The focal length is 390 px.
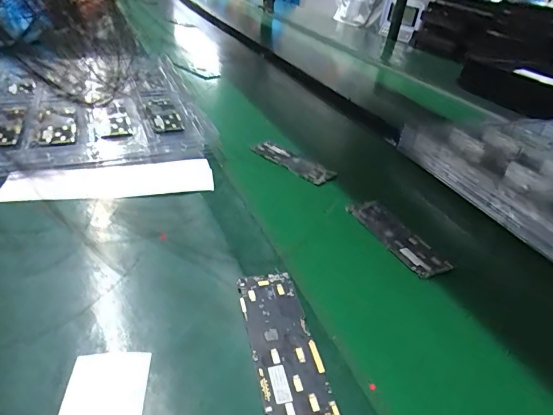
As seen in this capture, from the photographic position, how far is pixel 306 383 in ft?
0.827

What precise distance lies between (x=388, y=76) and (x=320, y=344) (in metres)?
0.962

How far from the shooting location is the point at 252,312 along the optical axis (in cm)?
29.7

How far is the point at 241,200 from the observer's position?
0.429 meters

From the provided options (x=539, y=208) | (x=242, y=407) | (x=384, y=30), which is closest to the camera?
(x=242, y=407)

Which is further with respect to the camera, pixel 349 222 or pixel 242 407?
pixel 349 222

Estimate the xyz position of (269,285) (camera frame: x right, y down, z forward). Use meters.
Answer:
(-0.006, 0.064, 0.319)

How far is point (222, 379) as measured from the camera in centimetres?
25.2

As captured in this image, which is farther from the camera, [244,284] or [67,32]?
[67,32]

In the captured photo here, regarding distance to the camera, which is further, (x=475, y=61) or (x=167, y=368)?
(x=475, y=61)

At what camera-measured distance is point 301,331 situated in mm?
285

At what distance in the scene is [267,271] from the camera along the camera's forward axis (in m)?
0.335

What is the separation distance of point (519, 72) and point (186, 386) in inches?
37.57

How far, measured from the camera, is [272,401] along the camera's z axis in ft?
0.792

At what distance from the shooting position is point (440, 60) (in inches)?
49.11

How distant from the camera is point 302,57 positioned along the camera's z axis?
1423mm

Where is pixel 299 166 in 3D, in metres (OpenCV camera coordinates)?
(0.032, -0.057, 0.537)

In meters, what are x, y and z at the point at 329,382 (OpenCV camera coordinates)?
(0.035, 0.114, 0.253)

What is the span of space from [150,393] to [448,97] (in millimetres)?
927

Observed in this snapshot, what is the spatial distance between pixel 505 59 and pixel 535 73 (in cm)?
10.7

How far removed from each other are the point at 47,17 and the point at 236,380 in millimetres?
603

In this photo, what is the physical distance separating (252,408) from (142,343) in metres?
0.089

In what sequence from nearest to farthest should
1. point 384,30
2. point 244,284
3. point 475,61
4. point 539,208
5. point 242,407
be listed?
point 242,407 < point 244,284 < point 539,208 < point 475,61 < point 384,30
